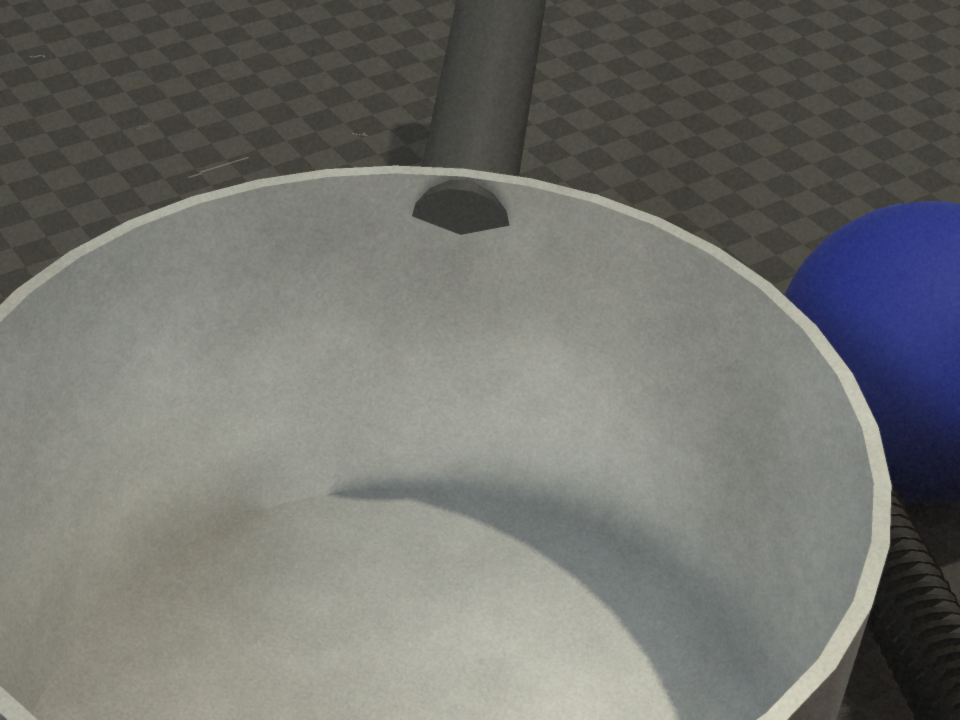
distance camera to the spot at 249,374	38 cm
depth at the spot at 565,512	41 cm
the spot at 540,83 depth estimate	57 cm
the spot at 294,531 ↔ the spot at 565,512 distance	7 cm
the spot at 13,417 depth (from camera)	33 cm
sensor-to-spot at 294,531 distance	40 cm
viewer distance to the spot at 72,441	35 cm
